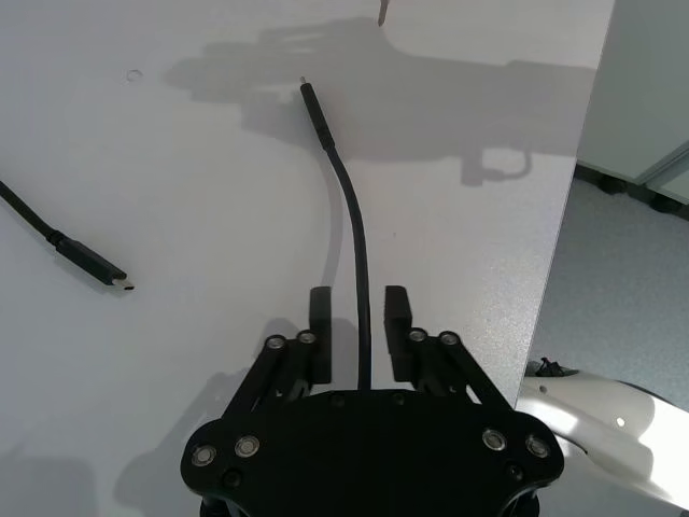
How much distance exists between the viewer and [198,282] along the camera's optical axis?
21.9cm

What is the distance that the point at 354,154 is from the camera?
0.250 meters

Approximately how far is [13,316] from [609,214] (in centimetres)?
129.5

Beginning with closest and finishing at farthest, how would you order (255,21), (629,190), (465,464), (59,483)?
(465,464) < (59,483) < (255,21) < (629,190)

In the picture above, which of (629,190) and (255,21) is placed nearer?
(255,21)

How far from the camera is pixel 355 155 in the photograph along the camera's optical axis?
9.81 inches

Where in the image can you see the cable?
(350, 206)

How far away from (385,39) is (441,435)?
26.5 cm

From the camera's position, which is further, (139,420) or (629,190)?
(629,190)

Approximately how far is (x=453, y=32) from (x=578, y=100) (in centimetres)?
9.6

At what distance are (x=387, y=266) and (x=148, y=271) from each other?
124 mm

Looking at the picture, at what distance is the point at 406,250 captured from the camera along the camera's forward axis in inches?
8.95

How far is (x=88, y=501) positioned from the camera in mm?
183

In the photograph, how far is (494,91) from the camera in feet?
0.901

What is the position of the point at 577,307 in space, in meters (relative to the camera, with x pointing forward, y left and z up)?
(1.039, -0.570, -0.137)

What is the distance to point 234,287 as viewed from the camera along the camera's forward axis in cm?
21.9

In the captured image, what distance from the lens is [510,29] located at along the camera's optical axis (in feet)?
0.980

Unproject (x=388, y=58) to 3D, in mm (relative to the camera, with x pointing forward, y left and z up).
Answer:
(281, -28, 129)
